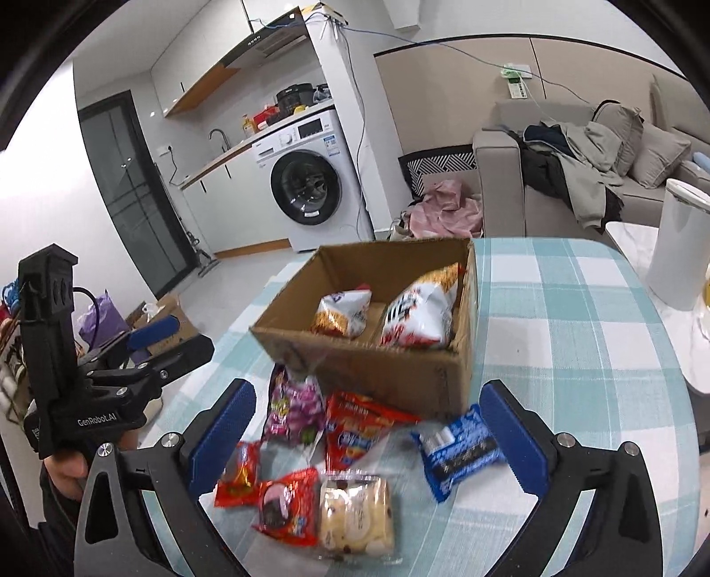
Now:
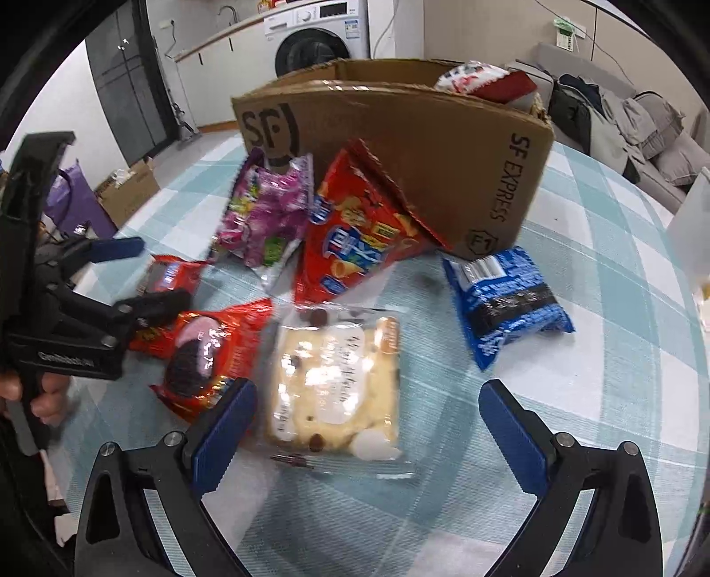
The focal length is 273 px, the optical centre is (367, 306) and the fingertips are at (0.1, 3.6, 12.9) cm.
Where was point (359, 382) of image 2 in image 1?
[367, 517]
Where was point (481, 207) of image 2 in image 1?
[432, 401]
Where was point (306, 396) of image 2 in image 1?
[340, 526]
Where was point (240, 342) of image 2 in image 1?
[302, 495]
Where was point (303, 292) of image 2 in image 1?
[331, 466]
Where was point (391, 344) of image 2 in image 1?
[383, 495]
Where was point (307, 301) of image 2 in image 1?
[334, 470]
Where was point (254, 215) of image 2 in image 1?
[289, 420]
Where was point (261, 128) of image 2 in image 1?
[277, 351]
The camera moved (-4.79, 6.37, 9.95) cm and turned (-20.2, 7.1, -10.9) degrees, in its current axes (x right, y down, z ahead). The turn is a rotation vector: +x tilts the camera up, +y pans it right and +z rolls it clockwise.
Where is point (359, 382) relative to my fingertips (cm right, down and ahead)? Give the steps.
Match in image 1: (367, 517)
Lens distortion: too large to triangulate
Estimated depth ≈ 12.3 cm
Right of the camera = (x − centre x) × depth ÷ focal length = (359 − 367) × 12.3 ÷ 273 = -0.4 cm
Down from the camera = (y − centre y) × depth ÷ focal length = (382 − 306) × 12.3 ÷ 273 = 3.4 cm
Offset = (right, down, depth) − fingertips = (-0.4, 3.4, 12.3) − (0.1, 3.6, 12.9) = (-0.5, -0.2, -0.6) cm
Between the fingers? yes
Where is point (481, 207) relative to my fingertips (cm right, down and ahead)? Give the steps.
Match in image 1: (432, 401)
Lens distortion: too large to triangulate
Estimated depth ≈ 14.2 cm
Right of the camera ≈ 6.6 cm
Down from the camera ≈ -5.8 cm
Offset = (right, down, depth) − fingertips = (6.6, -5.8, 14.2) − (0.1, 3.6, 12.9) = (6.5, -9.4, 1.3) cm
Between the fingers? no
